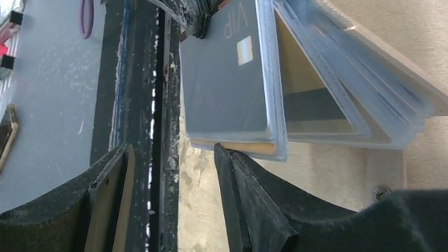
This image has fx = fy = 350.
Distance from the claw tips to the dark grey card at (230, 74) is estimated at 4.5cm.
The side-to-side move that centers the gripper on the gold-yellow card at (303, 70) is 4.5cm right.
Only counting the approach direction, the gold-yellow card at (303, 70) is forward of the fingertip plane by 0.5cm.
